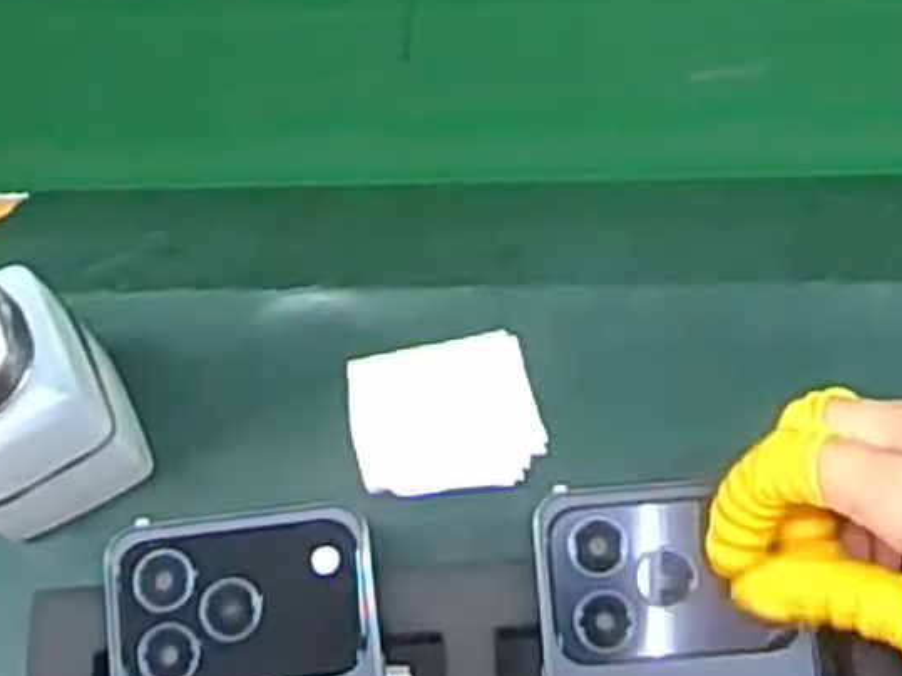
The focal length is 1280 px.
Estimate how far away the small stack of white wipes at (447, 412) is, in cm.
41.8
